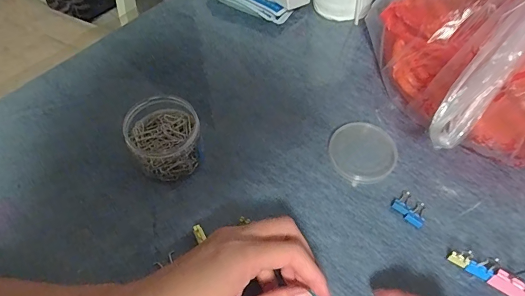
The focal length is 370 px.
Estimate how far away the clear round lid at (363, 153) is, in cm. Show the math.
Edge pixels: (328, 153), (398, 153)
Physical size ≈ 7.2 cm
Size in pixels = 398 - 328 = 70 px
Distance = focal length * physical size / size in pixels = 370 * 7.2 / 70 = 38.1 cm
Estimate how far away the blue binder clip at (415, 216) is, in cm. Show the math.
Edge pixels: (417, 202), (417, 228)
Physical size ≈ 2.4 cm
Size in pixels = 228 - 202 = 26 px
Distance = focal length * physical size / size in pixels = 370 * 2.4 / 26 = 34.2 cm
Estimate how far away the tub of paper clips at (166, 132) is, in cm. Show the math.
Edge pixels: (163, 94), (163, 181)
Physical size ≈ 8.5 cm
Size in pixels = 181 - 94 = 87 px
Distance = focal length * physical size / size in pixels = 370 * 8.5 / 87 = 36.1 cm
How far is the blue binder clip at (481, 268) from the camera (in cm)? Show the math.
Edge pixels: (464, 269), (497, 269)
Physical size ≈ 2.8 cm
Size in pixels = 497 - 464 = 33 px
Distance = focal length * physical size / size in pixels = 370 * 2.8 / 33 = 31.4 cm
